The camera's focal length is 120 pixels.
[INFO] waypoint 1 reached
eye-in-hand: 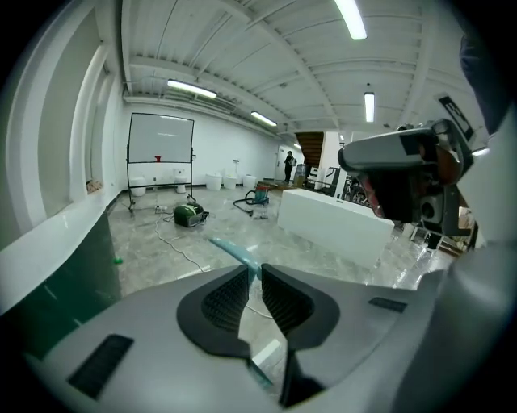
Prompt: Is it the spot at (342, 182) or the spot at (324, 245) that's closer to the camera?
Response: spot at (324, 245)

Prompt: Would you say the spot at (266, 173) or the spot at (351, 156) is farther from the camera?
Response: spot at (266, 173)

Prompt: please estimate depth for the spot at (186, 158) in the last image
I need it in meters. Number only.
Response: 2.25

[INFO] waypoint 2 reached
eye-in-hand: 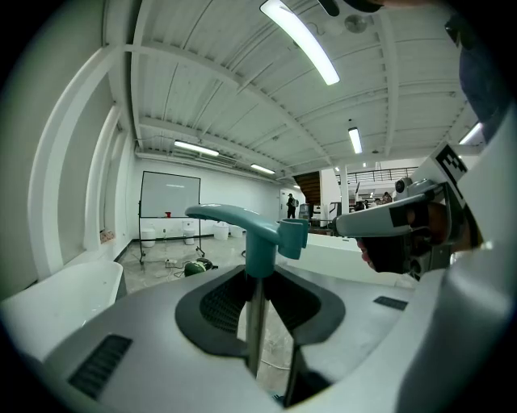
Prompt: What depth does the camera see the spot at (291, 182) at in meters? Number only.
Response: 6.48

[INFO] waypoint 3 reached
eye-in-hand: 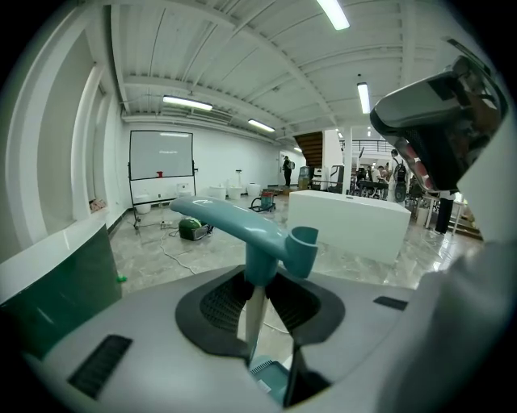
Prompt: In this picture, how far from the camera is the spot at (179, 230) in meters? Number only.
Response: 1.49

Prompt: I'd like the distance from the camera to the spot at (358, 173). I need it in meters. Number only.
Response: 4.36

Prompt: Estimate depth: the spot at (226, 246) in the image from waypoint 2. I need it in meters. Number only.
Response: 3.33

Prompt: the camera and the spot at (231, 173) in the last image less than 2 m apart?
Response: No.

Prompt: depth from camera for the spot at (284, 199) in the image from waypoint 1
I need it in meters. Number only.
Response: 1.87

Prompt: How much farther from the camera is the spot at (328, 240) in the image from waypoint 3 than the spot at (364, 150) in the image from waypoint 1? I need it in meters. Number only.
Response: 1.34

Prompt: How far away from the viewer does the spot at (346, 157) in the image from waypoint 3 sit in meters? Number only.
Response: 3.45

